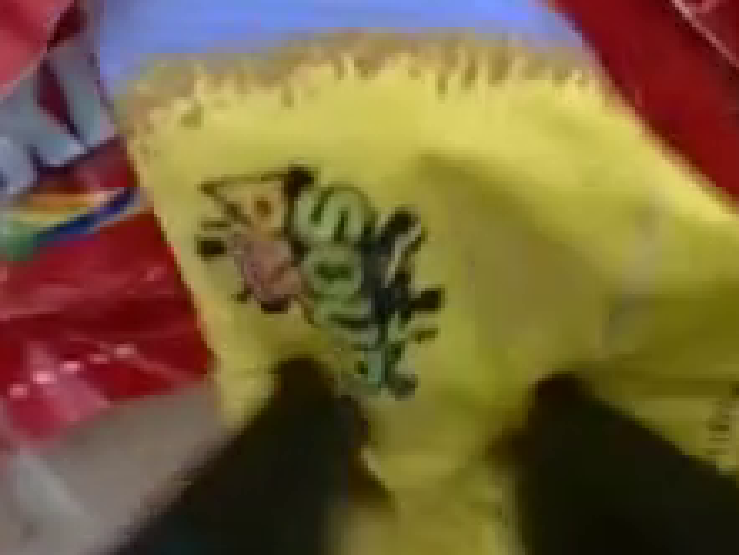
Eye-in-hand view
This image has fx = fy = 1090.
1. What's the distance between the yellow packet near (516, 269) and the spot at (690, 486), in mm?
about 20 mm
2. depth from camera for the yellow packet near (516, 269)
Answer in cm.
about 8.5 cm
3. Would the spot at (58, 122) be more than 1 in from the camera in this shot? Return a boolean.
true
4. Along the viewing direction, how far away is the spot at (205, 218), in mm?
about 85 mm
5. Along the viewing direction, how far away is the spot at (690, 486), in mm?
about 78 mm
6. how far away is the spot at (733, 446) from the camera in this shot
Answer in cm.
about 8.8 cm
